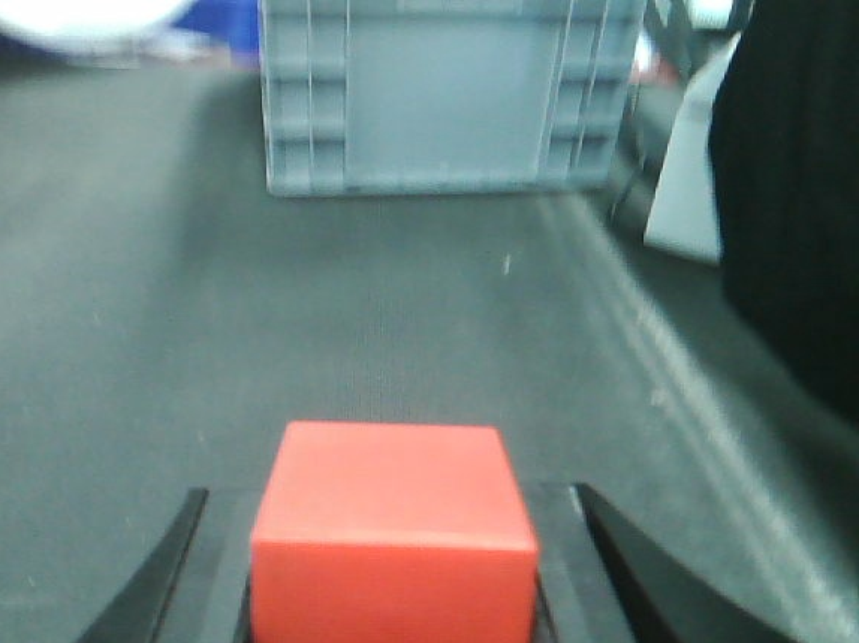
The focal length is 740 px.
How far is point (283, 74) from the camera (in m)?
0.73
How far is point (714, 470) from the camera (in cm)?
45.6
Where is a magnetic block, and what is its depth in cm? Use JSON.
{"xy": [394, 600], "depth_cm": 9.2}
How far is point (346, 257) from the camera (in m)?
0.69
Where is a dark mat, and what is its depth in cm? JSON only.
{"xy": [98, 376], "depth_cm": 52.0}
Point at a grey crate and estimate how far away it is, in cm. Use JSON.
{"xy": [448, 97], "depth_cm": 76.9}
